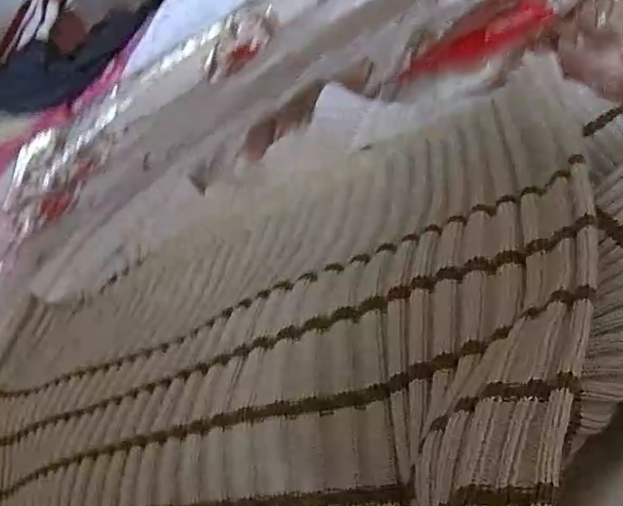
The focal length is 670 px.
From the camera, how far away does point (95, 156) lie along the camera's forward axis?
75.8 cm

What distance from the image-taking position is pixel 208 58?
2.271ft

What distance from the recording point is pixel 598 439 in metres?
0.150

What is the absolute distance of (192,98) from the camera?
0.668m

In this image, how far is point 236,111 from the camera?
54.4 cm

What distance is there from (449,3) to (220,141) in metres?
0.181

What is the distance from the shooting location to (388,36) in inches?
17.19

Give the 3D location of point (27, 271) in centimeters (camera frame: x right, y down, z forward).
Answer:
(-28.7, 0.8, 64.0)

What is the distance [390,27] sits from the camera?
449mm

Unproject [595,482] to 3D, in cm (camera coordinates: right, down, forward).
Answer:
(6.7, 5.4, 14.4)

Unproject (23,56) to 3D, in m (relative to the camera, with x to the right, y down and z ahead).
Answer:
(-0.570, -0.391, 1.196)

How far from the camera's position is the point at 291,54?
567 mm

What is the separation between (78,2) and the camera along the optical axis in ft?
5.417
